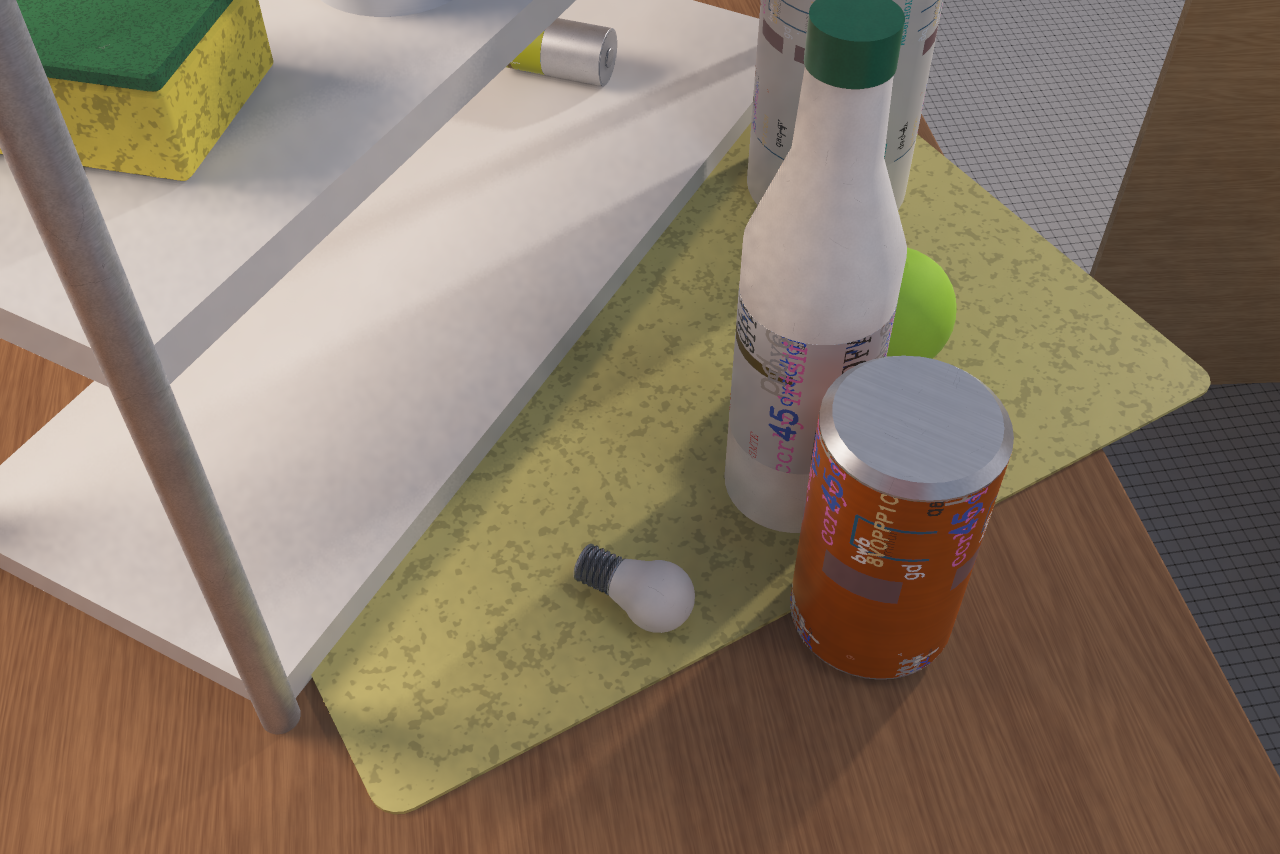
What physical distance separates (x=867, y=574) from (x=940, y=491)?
0.169ft

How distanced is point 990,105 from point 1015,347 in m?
1.79

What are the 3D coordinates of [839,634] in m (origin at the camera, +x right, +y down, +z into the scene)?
(0.076, 0.079, 0.491)

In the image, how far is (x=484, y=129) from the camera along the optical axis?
72.6 cm

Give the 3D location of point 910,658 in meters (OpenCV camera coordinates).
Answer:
(0.104, 0.089, 0.496)

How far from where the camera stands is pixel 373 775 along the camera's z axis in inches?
19.03

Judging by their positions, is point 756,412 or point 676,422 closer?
point 756,412

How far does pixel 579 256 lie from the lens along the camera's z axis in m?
0.66

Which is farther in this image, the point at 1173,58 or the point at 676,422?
the point at 1173,58

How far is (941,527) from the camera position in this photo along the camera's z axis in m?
0.43

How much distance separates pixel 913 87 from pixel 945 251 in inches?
3.58

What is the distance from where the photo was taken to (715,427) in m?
0.60

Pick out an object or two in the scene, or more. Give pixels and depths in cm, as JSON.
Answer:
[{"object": "battery", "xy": [571, 52], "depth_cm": 73.3}, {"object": "can", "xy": [895, 512], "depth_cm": 42.7}]

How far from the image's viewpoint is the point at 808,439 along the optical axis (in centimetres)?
51.1

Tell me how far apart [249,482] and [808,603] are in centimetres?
24.6

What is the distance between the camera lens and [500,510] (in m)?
0.57

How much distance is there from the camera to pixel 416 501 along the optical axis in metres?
0.55

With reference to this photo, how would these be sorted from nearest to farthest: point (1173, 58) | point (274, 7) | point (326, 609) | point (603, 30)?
1. point (274, 7)
2. point (326, 609)
3. point (603, 30)
4. point (1173, 58)
